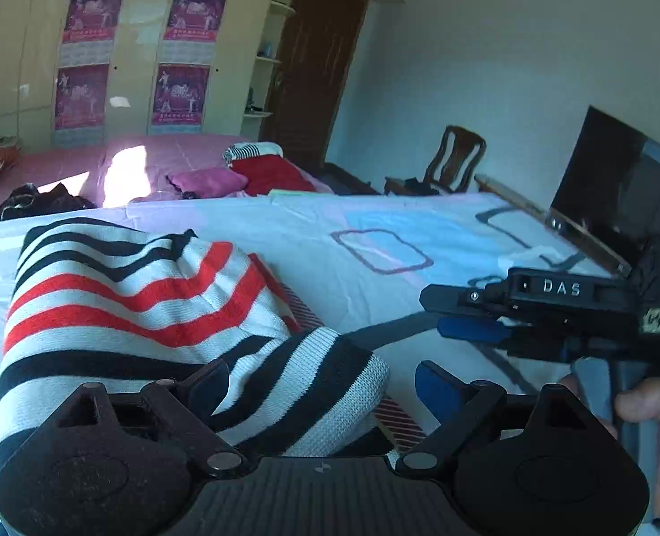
From the viewpoint of this photo, the pink bedspread at column 157, row 154 is 1.4 m away.
The z-distance from the camera to point column 179, row 104 is 2.1 m.
Taking depth into account, the pink bedspread at column 157, row 154 and point column 564, row 85 are 2.5 m apart.
In this image, the depth of point column 476, row 114 is roughly 2.2 m.
Point column 146, row 100 and point column 62, row 207 differ in depth, and the closer of them is point column 62, row 207.
The photo places point column 478, row 166 at a depth of 2.3 m.
In this photo, of point column 564, row 85 and point column 448, row 12, the more distant one is point column 448, row 12.
